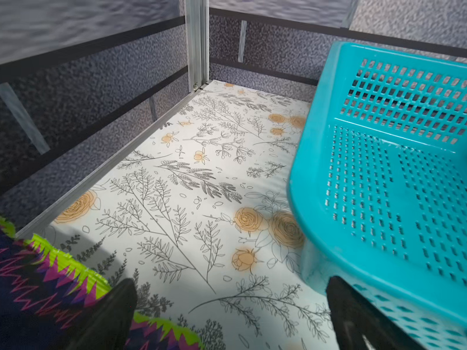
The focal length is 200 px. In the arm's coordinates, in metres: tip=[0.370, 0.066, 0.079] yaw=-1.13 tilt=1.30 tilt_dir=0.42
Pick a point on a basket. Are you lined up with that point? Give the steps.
Basket: at (400, 181)
Going straight down, the gripper lands at: (221, 322)
Offset right in the picture: about 0.220 m
Offset up in the picture: about 0.138 m
Picture right, in the arm's axes = (cos(yaw), sin(yaw)) = (cos(-1.13), sin(-1.13)) = (0.427, -0.904)
Picture up, in the arm's axes = (-sin(yaw), cos(yaw)) = (0.904, 0.427)
Move = offset right * picture right + offset up * picture up = 0.220 * (0.427, -0.904) + 0.138 * (0.904, 0.427) = (0.219, -0.140) m
Goal = tip + move = (0.370, 0.066) + (0.219, -0.140) = (0.589, -0.074) m
Length of the move = sqrt(0.219^2 + (-0.140)^2) = 0.260 m
Lined up (within 0.02 m)? 0.260 >= 0.02, so no
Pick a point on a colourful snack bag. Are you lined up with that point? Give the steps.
Colourful snack bag: at (22, 273)
Going straight down, the gripper lands at: (221, 322)
Offset right in the picture: about -0.124 m
Offset up in the picture: about 0.014 m
Picture right, in the arm's axes = (cos(yaw), sin(yaw)) = (cos(-1.13), sin(-1.13)) = (0.427, -0.904)
Picture up, in the arm's axes = (-sin(yaw), cos(yaw)) = (0.904, 0.427)
Move = offset right * picture right + offset up * picture up = -0.124 * (0.427, -0.904) + 0.014 * (0.904, 0.427) = (-0.040, 0.118) m
Goal = tip + move = (0.370, 0.066) + (-0.040, 0.118) = (0.330, 0.184) m
Length of the move = sqrt((-0.040)^2 + 0.118^2) = 0.125 m
Lined up (within 0.02 m)? 0.125 >= 0.02, so no
